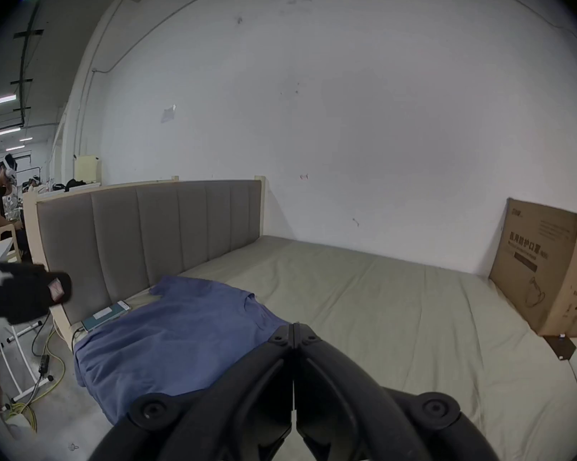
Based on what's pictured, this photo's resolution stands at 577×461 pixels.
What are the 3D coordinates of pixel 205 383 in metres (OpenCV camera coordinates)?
(-0.161, 0.287, 0.290)

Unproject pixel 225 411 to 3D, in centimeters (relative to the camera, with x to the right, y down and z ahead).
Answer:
(-1.9, 5.3, 4.2)

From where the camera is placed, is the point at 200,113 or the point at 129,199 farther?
the point at 200,113

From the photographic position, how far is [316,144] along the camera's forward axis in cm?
109.8

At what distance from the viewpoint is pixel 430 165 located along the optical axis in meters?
0.866

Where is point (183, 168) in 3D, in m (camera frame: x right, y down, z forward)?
(-0.905, -0.545, 1.564)

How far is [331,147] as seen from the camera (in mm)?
1069

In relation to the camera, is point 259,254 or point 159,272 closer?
point 159,272

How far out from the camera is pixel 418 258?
984mm

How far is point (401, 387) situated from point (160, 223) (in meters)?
0.826

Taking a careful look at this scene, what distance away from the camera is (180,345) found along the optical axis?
374 mm

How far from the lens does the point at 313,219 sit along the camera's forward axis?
1204 mm

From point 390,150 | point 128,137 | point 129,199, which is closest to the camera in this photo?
point 129,199

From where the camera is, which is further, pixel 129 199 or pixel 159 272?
pixel 159 272

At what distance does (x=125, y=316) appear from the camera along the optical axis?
1.285 feet

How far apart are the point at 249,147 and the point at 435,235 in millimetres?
1256

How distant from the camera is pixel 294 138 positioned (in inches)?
44.91

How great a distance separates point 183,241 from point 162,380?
0.539 meters

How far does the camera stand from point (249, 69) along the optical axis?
1.143m

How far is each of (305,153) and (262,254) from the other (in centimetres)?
63.3

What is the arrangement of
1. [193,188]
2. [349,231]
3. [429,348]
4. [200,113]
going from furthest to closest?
[200,113] > [349,231] > [193,188] > [429,348]

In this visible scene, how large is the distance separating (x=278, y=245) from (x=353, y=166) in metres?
0.606

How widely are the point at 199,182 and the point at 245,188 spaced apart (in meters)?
0.321
